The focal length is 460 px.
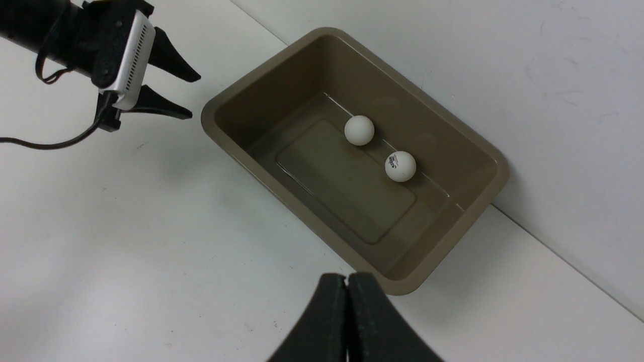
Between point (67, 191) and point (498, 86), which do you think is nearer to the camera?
point (498, 86)

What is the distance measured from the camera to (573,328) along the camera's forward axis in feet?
1.82

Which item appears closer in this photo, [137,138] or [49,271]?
[49,271]

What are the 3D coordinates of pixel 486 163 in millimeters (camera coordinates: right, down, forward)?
(184, -31, 545)

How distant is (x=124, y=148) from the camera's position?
58.0 cm

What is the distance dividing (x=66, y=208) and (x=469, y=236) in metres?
0.49

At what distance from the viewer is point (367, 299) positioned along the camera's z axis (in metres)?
0.10

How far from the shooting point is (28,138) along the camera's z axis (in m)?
0.57

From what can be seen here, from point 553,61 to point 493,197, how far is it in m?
0.16

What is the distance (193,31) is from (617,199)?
606 mm

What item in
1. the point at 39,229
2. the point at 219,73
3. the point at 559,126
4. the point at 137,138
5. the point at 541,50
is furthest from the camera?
the point at 219,73

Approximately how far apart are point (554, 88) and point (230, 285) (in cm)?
39.9

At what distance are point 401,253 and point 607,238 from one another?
23.6cm

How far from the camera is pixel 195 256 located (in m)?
0.53

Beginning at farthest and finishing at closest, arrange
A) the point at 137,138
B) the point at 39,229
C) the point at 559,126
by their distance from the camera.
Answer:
the point at 137,138
the point at 39,229
the point at 559,126

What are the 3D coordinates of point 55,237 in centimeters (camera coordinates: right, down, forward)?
(-30.9, 5.4, 51.4)

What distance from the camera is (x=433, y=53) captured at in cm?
52.7

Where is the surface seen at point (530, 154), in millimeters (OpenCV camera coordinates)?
(228, -41, 528)

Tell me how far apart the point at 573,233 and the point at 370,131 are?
0.921 feet

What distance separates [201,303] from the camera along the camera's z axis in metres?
0.50

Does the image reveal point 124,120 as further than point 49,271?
Yes

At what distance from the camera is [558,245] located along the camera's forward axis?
59.5 centimetres

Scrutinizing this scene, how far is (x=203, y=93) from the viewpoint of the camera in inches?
25.26
